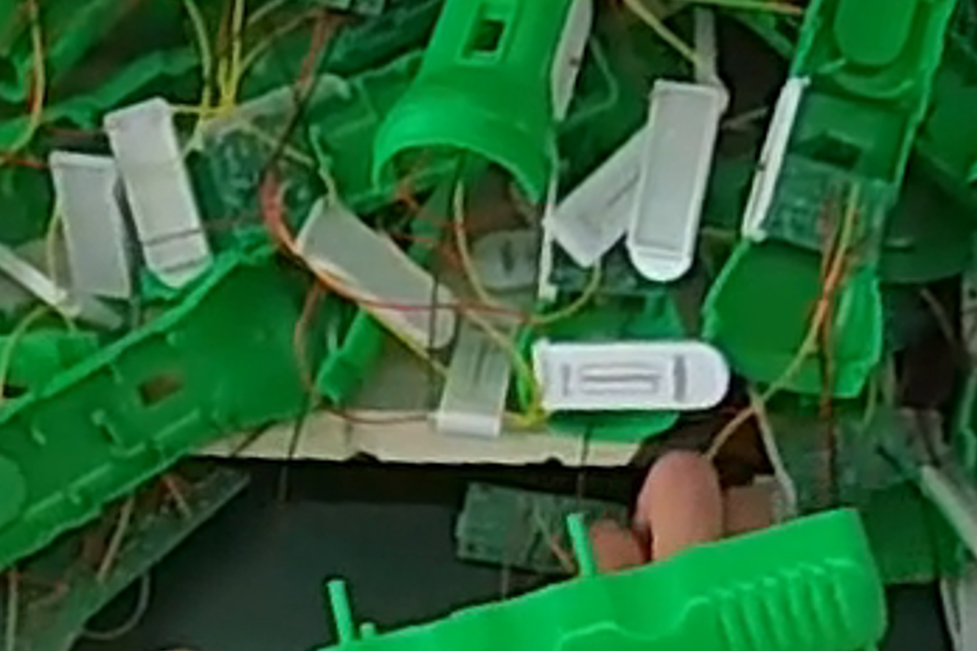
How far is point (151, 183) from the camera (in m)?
0.563
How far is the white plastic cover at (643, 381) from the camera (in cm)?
53.1
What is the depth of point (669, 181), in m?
0.543
